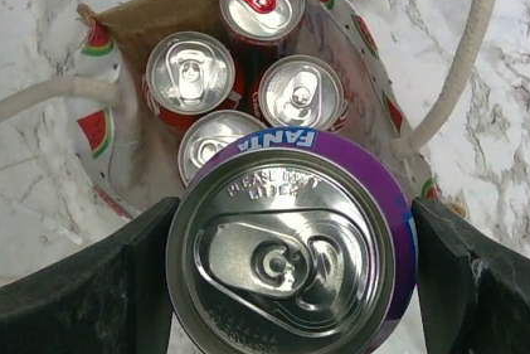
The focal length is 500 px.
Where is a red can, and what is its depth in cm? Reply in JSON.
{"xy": [191, 79], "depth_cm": 30.5}
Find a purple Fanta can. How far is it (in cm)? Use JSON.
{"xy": [292, 250], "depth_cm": 11.0}
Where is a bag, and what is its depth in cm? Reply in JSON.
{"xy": [125, 148], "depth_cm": 30.8}
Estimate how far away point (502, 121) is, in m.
0.46
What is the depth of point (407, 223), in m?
0.12
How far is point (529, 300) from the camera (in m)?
0.07
